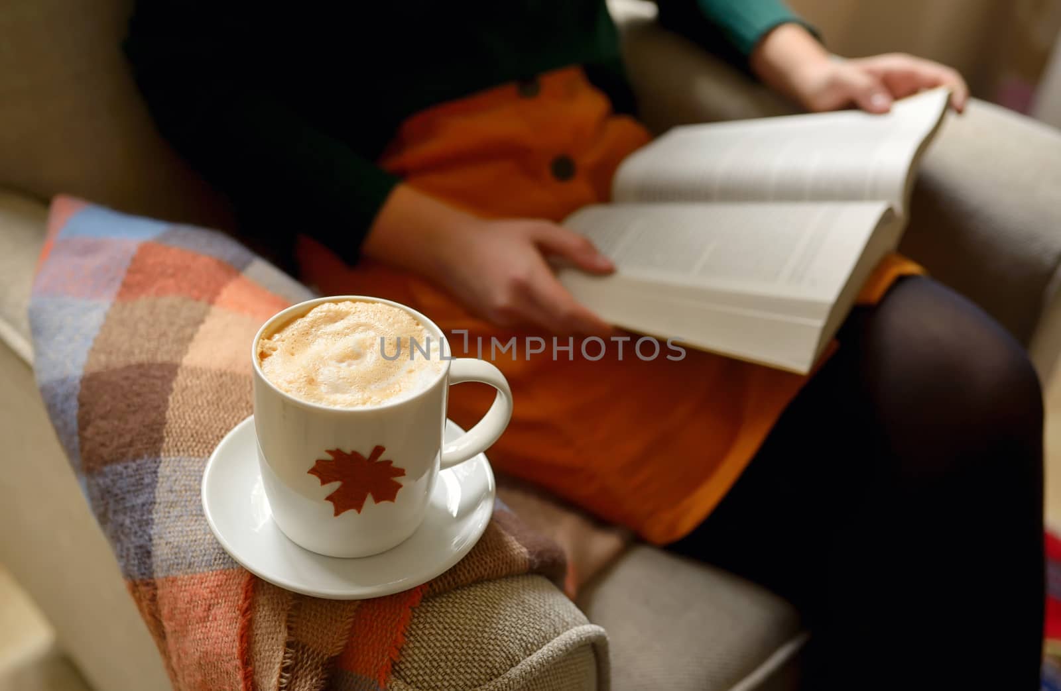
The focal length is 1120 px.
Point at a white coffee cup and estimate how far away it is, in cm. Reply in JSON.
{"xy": [363, 448], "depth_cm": 45.5}
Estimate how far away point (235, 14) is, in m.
0.722
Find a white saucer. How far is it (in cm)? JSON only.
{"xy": [334, 574], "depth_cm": 49.6}
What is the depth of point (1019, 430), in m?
0.702
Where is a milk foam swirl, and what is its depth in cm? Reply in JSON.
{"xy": [349, 355], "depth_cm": 46.2}
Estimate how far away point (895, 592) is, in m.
0.700
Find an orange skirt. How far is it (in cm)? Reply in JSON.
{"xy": [578, 399], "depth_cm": 72.5}
